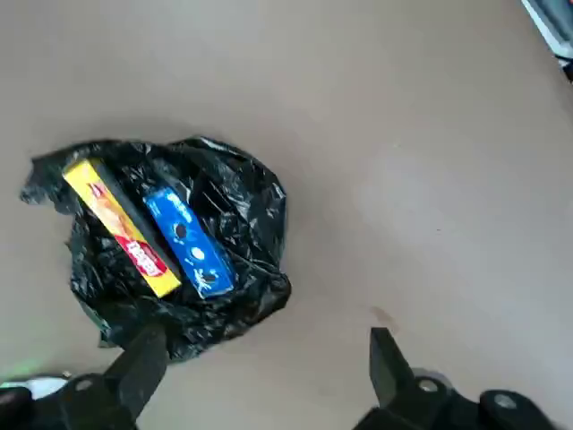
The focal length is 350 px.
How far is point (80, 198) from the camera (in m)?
0.491
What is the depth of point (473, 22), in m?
0.485
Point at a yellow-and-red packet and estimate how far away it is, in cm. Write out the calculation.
Position in the image: (82, 176)
Endpoints: (76, 164), (174, 288)
Size in pixels = √((174 - 76)² + (288 - 164)²) = 158 px
True size ≈ 20.0 cm
Depth = focal length × true size / size in pixels = 350 × 20.0 / 158 = 44.3 cm
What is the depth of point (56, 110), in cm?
46.7
